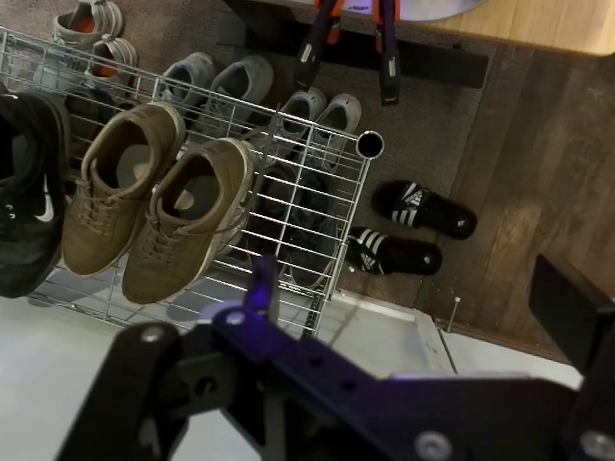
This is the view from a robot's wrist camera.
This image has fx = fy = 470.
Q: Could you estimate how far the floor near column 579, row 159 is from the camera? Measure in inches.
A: The depth is 48.0 in.
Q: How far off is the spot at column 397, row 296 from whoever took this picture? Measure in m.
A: Looks like 1.329 m.
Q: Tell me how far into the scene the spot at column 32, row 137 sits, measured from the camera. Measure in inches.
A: Depth: 25.5 in.
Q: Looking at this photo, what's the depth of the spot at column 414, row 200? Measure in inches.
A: Around 47.0 in.
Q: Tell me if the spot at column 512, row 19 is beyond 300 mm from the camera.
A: yes
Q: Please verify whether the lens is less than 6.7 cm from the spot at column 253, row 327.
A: no
